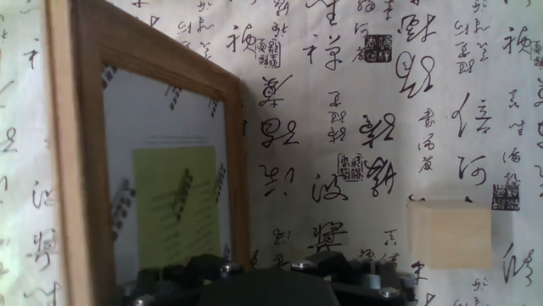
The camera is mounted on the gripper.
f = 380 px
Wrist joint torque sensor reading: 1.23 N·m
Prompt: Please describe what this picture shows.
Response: A wooden frame with a glossy, reflective pane and a pale wooden block are seen against a white surface covered in black East Asian calligraphy, with part of a dark gripper at the bottom edge.

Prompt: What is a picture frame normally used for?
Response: Holding and displaying pictures or documents

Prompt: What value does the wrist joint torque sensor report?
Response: The wrist joint torque sensor reports 1.23 N·m.

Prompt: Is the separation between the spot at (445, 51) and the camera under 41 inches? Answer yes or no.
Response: Yes

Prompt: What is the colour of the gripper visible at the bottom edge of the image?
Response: Black

